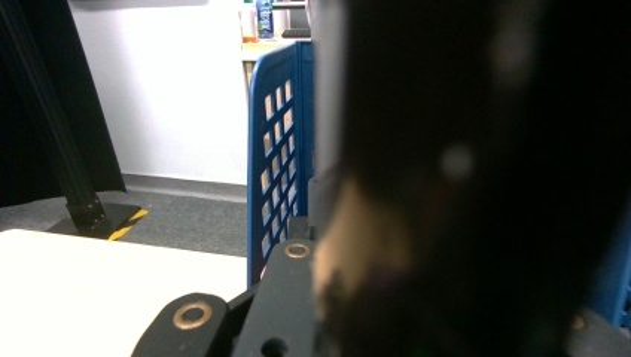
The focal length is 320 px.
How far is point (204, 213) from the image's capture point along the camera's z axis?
1.53 meters

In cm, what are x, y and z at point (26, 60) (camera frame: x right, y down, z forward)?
(-101.0, -41.4, 112.6)

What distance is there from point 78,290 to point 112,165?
122.8 cm

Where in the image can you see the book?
[478,149]

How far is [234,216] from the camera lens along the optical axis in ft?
4.95

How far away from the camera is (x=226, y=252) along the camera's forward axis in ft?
4.21

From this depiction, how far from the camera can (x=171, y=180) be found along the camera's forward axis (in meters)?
1.68

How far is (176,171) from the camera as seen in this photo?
165.9cm

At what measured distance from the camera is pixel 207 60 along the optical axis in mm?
1344

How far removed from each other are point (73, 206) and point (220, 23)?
101.1 cm

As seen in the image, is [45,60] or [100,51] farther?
[100,51]

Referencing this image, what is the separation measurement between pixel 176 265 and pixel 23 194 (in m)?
1.46

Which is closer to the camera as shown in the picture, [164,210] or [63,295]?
[63,295]

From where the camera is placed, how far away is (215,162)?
1591 mm

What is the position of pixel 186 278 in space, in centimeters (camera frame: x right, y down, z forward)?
(-15.7, 12.4, 39.6)

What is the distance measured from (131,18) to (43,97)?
45.3 cm

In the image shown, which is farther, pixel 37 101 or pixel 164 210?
pixel 164 210

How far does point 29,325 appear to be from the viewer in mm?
343
